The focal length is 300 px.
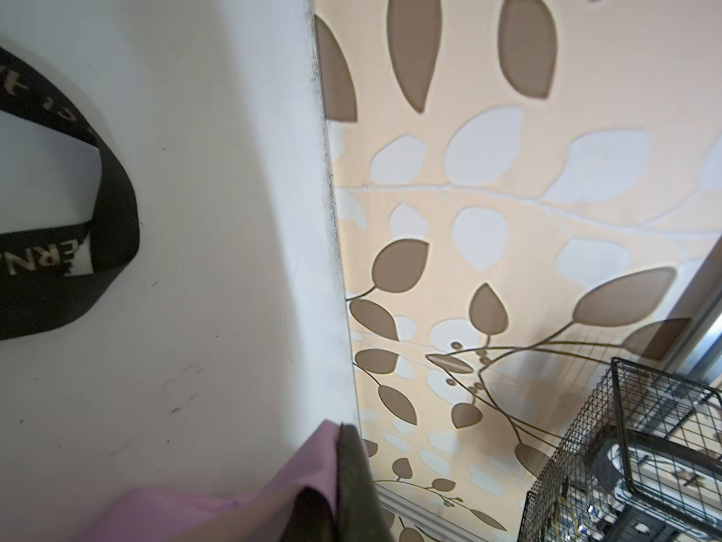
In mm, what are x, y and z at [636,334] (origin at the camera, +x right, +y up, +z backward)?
(318, -69, -376)

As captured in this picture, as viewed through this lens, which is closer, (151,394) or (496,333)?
(151,394)

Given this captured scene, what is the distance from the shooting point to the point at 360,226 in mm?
447

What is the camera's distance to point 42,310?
0.412 feet

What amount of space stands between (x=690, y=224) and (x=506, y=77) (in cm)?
21.2

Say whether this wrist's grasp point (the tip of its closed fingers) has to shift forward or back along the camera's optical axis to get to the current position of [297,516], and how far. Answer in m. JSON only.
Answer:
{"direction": "back", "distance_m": 0.034}

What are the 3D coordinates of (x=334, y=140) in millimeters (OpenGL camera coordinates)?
(-37, 160, -394)

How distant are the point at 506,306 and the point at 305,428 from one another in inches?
12.74

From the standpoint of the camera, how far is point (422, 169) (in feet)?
1.213

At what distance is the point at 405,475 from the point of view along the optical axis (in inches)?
31.64

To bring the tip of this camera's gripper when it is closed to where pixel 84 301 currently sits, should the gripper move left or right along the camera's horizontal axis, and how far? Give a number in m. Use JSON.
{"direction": "left", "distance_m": 0.133}

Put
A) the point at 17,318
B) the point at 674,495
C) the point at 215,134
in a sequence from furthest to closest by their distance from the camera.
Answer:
1. the point at 674,495
2. the point at 215,134
3. the point at 17,318

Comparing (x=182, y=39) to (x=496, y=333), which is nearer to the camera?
(x=182, y=39)

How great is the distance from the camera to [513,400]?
510 mm

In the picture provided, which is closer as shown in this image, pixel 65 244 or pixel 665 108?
pixel 65 244

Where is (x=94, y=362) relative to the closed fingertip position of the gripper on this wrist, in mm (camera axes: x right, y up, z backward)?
(-147, 1, -69)

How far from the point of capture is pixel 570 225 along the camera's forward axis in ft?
1.118

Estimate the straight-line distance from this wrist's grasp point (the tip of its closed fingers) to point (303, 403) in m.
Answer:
0.352

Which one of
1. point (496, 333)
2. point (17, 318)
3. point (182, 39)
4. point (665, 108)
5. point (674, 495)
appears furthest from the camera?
point (496, 333)

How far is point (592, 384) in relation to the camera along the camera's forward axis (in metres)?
0.435

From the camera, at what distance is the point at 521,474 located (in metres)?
0.603

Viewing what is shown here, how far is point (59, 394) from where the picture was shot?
15.0cm

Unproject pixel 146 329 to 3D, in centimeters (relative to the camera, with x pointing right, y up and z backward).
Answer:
(-14.2, -3.6, -18.9)

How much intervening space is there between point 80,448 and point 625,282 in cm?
49.4

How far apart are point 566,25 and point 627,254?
21.7 cm

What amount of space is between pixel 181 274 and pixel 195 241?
0.024 m

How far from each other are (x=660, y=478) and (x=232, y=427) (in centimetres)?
43.0
